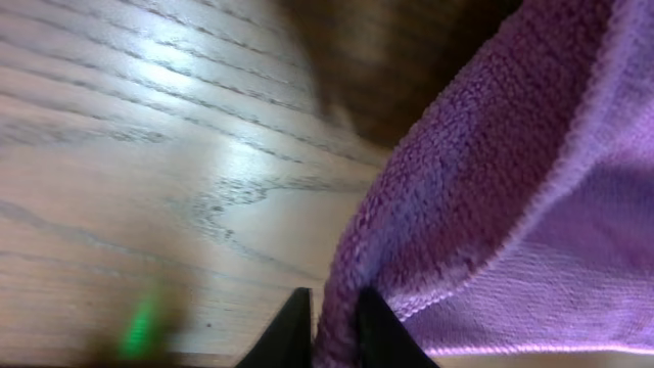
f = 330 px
(1) For alignment with the purple cloth at (x=498, y=239), what lateral step should the arm take?
[a] 2.4 in to the right
[b] 2.4 in to the left
Solution: a
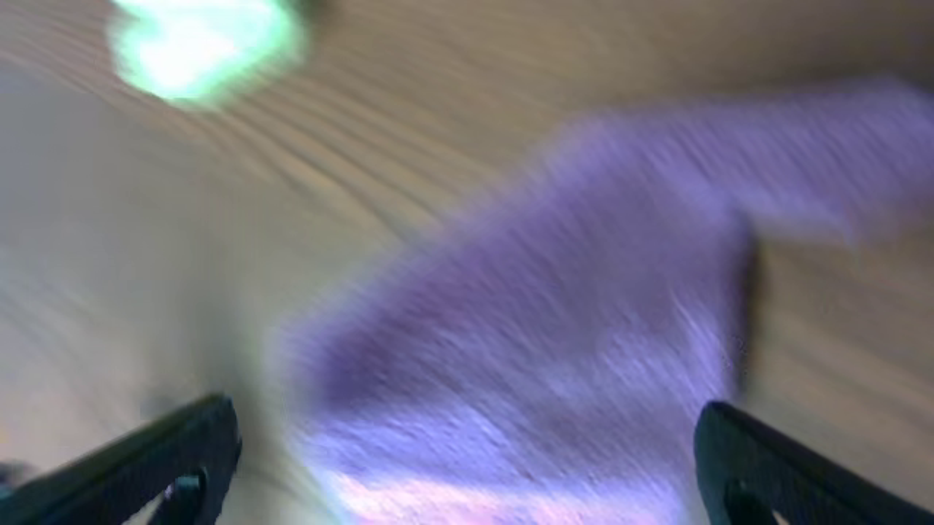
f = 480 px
(2) For alignment with the purple cloth at (x=507, y=378), what lateral step should the arm take?
[a] 0.8 in to the right
[b] 0.8 in to the left
Solution: a
